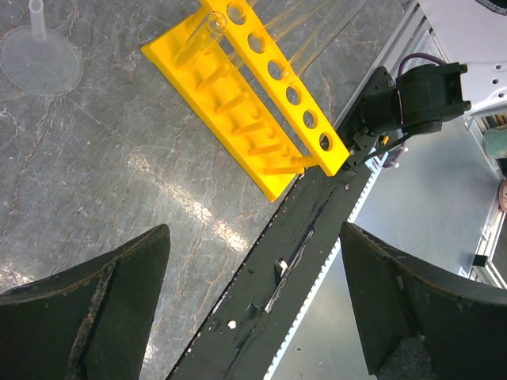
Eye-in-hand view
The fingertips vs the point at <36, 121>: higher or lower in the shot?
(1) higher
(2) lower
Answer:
(2) lower
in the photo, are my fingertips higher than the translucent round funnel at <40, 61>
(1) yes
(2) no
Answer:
(2) no
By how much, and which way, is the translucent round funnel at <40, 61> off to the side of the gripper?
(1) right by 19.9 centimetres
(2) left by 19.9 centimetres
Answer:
(2) left by 19.9 centimetres
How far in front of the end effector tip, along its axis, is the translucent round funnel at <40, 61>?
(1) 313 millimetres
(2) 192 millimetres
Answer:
(2) 192 millimetres
